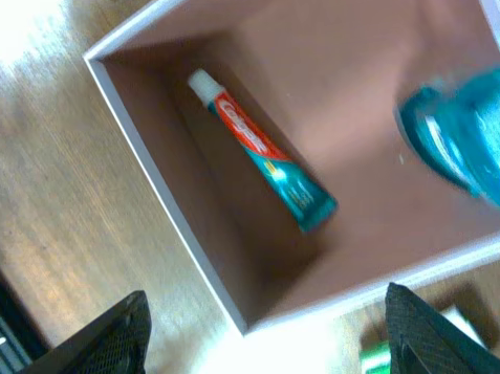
**Question:** If a robot sorting these two by position mixed up its rule and ordered them right-to-left instead of left-to-right, which comes first, the toothpaste tube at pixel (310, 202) or the bottle at pixel (494, 131)?
**Answer:** the bottle

**Question:** Rotate the picture so its right edge becomes the top. Is the bottle at pixel (494, 131) now below or above the toothpaste tube?
**Answer:** above

**Question:** If you crop this photo a little at a time from the top edge, which of the bottle at pixel (494, 131) or the toothpaste tube gets cut off first?
**Answer:** the bottle

**Question:** Which of the toothpaste tube or the bottle at pixel (494, 131) has the larger y coordinate if y increases upward in the image?
**Answer:** the bottle

